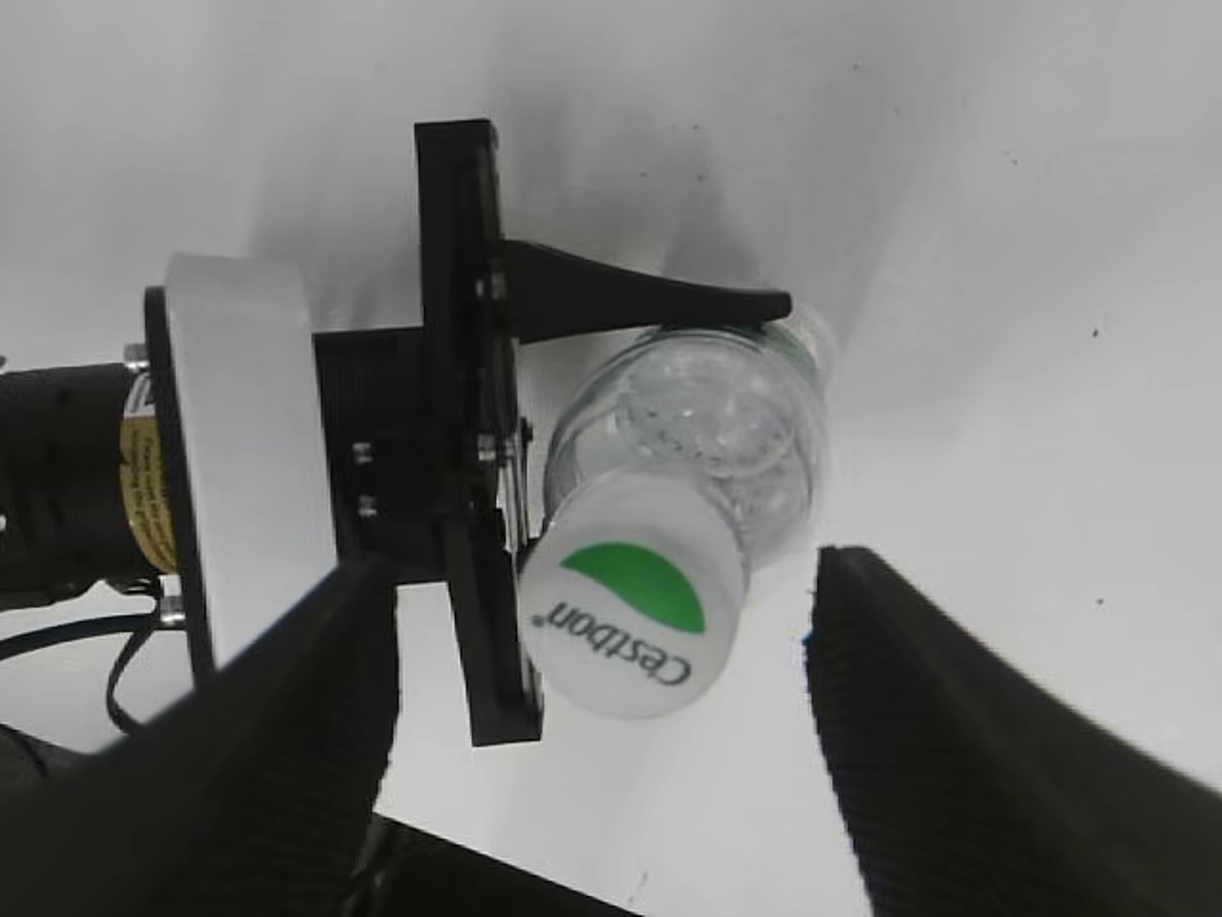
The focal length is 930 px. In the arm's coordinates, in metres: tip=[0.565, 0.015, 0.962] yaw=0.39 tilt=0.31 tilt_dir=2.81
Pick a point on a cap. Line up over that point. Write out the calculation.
Cap: at (631, 623)
Where the gripper would land: (620, 594)
Offset right in the picture ≈ 0.002 m
Offset up in the picture ≈ -0.004 m
Picture right, in the arm's axes = (cos(yaw), sin(yaw)) = (cos(0.39), sin(0.39)) = (0.925, 0.380)
Picture up, in the arm's axes = (-sin(yaw), cos(yaw)) = (-0.380, 0.925)
Move = offset right × picture right + offset up × picture up = 0.002 × (0.925, 0.380) + (-0.004) × (-0.380, 0.925) = (0.003, -0.003) m
Goal = tip + move = (0.565, 0.015) + (0.003, -0.003) = (0.568, 0.012) m
Length of the move = √(0.003² + (-0.003)²) = 0.004 m
Lined up already (within 0.02 m)? 0.004 < 0.02, so yes
